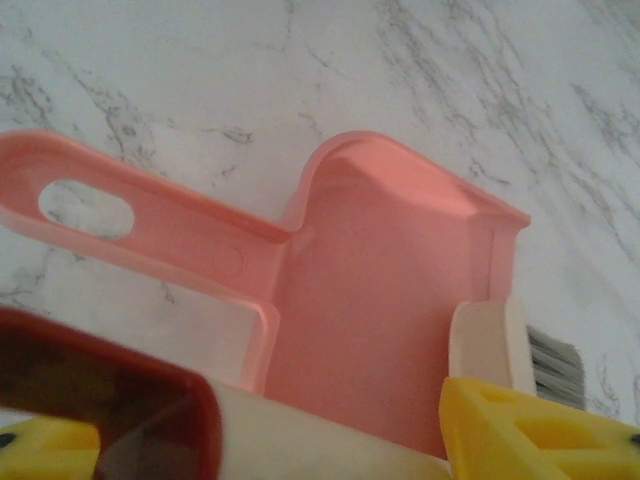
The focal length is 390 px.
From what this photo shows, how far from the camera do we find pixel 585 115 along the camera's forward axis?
291mm

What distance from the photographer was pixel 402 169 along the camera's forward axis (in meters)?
0.177

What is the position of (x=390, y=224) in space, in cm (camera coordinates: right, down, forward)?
(3.4, -0.9, 18.7)

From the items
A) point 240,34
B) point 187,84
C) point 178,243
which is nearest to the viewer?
point 178,243

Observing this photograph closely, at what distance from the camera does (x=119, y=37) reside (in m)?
0.171

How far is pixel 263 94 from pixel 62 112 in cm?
8.5

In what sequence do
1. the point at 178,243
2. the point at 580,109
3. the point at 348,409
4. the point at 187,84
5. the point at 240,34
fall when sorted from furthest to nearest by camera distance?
the point at 580,109 → the point at 240,34 → the point at 187,84 → the point at 348,409 → the point at 178,243

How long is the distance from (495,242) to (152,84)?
0.182 m

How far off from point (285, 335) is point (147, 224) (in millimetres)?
66

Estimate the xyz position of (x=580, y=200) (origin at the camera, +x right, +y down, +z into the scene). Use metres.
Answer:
(0.169, -0.028, 0.253)

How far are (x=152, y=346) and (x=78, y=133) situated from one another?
8.7 cm

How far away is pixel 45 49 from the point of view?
6.17 inches

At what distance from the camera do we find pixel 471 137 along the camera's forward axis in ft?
0.769

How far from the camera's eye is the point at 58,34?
0.161 m

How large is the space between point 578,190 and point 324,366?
0.700 feet

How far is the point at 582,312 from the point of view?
21.8cm

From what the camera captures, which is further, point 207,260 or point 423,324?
point 423,324

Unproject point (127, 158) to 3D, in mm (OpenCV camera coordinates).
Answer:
(-75, -33, 154)

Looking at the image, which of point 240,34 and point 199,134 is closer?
point 199,134

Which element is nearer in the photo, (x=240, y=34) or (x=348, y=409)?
(x=348, y=409)

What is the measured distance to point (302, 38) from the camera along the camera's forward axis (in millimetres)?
212

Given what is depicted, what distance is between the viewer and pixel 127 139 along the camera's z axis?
15.6 centimetres

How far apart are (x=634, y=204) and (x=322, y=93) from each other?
236mm
